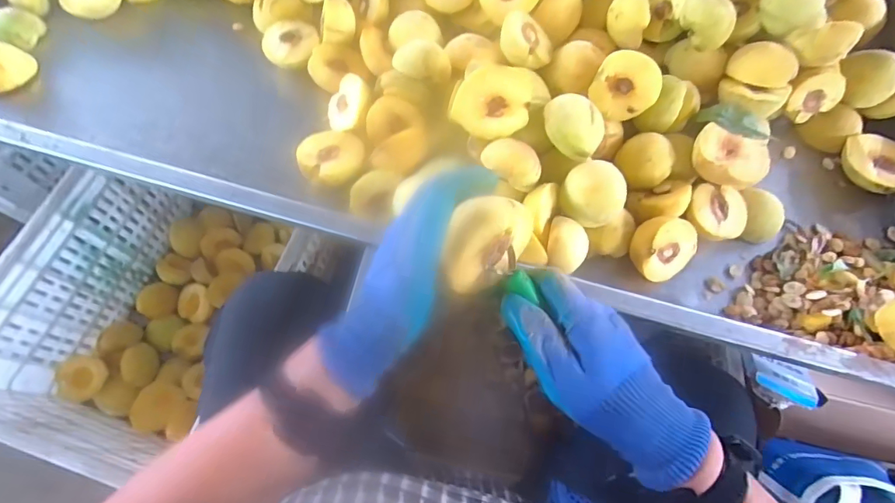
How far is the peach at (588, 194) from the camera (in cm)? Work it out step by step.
Edges: (559, 193), (627, 193)
Real size ≈ 6.9 cm
Size in pixels = 627 - 559 = 68 px
Focal length ≈ 460 px
Distance = focal length * real size / size in pixels = 460 * 6.9 / 68 = 46.7 cm
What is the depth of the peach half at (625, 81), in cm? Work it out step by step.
Edges: (589, 86), (662, 86)
Real size ≈ 8.1 cm
Size in pixels = 662 - 589 = 73 px
Distance = focal length * real size / size in pixels = 460 * 8.1 / 73 = 51.0 cm
